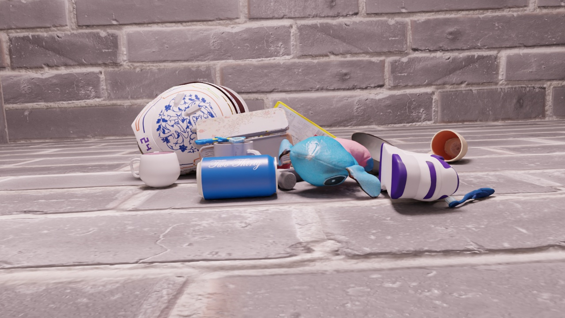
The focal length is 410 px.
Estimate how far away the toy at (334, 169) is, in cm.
79.9
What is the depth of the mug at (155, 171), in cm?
92.1
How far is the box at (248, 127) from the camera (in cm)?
93.9
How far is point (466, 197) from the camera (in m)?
0.65
